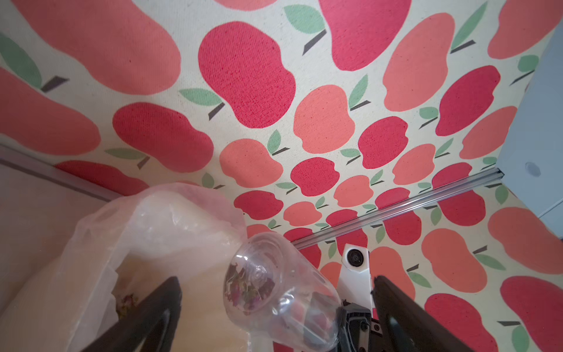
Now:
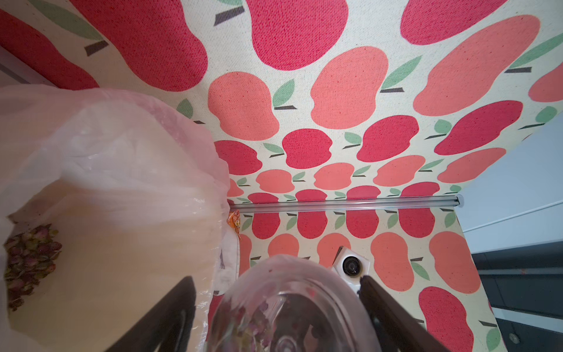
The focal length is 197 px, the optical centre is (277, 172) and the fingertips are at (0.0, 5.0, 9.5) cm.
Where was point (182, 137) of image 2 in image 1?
[200, 200]
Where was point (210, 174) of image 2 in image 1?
[227, 221]
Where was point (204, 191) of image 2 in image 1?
[227, 235]
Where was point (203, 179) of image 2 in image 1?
[222, 225]
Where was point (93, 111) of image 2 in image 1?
[144, 202]
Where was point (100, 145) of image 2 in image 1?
[151, 221]
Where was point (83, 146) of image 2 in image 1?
[143, 224]
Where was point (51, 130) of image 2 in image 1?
[126, 220]
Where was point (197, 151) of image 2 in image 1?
[213, 207]
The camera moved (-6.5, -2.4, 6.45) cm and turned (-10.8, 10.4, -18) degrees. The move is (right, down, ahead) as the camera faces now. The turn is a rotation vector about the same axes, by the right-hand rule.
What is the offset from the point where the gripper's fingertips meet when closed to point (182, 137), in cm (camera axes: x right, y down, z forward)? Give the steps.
In image 1: (200, 200)
Lens distortion: small
With the camera's turn undone = (200, 200) rotated by (10.8, -10.4, 18) degrees = (156, 130)
Disparity in x = 156 - 182 = -26 px
Pixels from centre = 156 - 277 = -121 px
Depth = (focal length * move right - pixels from centre * move ahead) / disparity = (197 * (-6.5) - (-121) * 6.45) / (-26) = (-1280.5 - (-780.45)) / (-26) = -500.05 / (-26) = 19.2 cm
Right of the camera: about -9.2 cm
Down from the camera: about -3.2 cm
Offset = (right, down, depth) - fingertips = (-9.2, -3.2, 19.2) - (0.0, 5.0, 9.5) = (-9.2, -8.2, 9.7) cm
Is that point where the fingertips would close? no
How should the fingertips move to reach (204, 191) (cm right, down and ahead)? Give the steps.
In image 1: (227, 235)
Lens distortion: small
With the camera's turn undone = (227, 235) rotated by (10.8, -10.4, 18) degrees = (177, 175)
Disparity in x = 177 - 204 = -27 px
Pixels from centre = 177 - 277 = -100 px
Depth = (focal length * move right - pixels from centre * move ahead) / disparity = (197 * (-6.5) - (-100) * 6.45) / (-27) = (-1280.5 - (-645)) / (-27) = -635.5 / (-27) = 23.5 cm
Right of the camera = (x - centre x) * depth / focal length = (204 - 277) * 23.5 / 197 = -8.7 cm
Down from the camera = (y - centre y) * depth / focal length = (191 - 172) * 23.5 / 197 = 2.3 cm
Offset = (right, down, depth) - fingertips = (-8.7, 2.3, 23.5) - (0.0, 5.0, 9.5) = (-8.7, -2.7, 14.0) cm
Is that point where the fingertips would close? no
